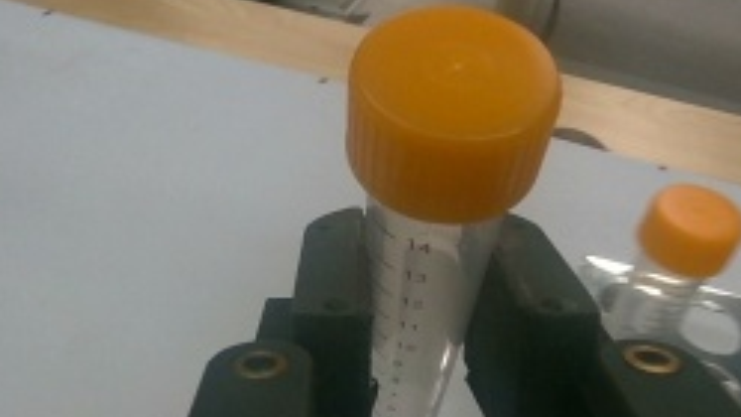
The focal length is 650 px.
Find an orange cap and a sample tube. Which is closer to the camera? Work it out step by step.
Orange cap: at (694, 218), depth ≈ 14.0 cm
Sample tube: at (453, 69), depth ≈ 5.4 cm
Depths: 5.4 < 14.0
Answer: sample tube
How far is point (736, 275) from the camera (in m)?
0.303
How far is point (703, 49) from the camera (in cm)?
175.4
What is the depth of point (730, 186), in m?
0.344
